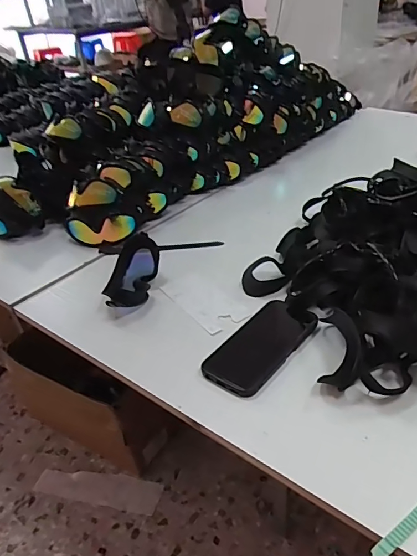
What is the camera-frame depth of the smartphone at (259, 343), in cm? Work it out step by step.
Edges: (229, 392), (310, 312)
Real size across the view ≈ 14.5 cm
Size in the image = sqrt((310 - 229)^2 + (392 - 312)^2) = 114 px
Focal length ≈ 440 px
Distance from the camera = focal length * real size / size in the image = 440 * 14.5 / 114 = 56.0 cm
